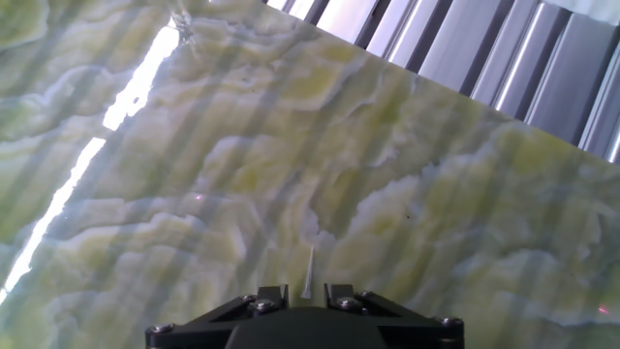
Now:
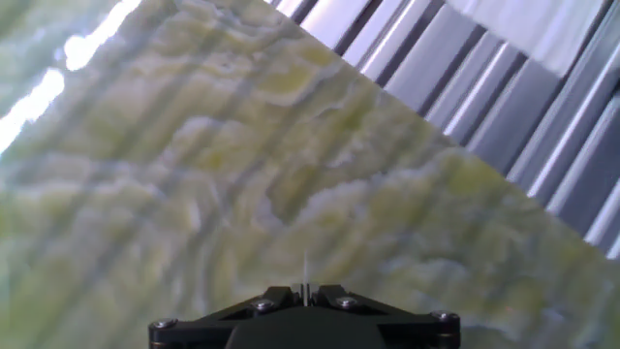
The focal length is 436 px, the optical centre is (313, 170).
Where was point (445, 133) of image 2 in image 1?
[495, 109]
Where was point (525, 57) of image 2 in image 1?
[569, 12]
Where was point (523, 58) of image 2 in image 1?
[567, 14]
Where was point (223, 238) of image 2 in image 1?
[271, 262]
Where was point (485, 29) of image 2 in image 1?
out of view
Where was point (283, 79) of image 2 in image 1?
[308, 84]
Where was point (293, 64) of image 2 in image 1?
[316, 66]
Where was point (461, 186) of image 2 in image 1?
[527, 163]
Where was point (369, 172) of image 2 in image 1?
[418, 165]
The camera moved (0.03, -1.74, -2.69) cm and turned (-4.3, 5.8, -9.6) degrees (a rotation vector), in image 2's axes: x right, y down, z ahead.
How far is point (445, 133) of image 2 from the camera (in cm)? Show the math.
Match in image 1: (495, 109)
Lens distortion: small
With the camera's turn undone = (495, 109) rotated by (4.3, -5.8, 9.6) degrees = (457, 105)
Disparity in y = 105 - 133 = -28 px
Pixels from centre = 105 - 170 = -65 px
Depth = (focal length × move down - pixels from centre × move ahead) / disparity = (436 × (-1.74) - (-65) × (-2.69)) / (-28) = (-758.64 - 174.85) / (-28) = -933.49 / (-28) = 33.3 cm
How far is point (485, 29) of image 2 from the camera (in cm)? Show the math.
Match in image 1: out of view, so can't triangulate
Depth by eye ≈ 34.8 cm
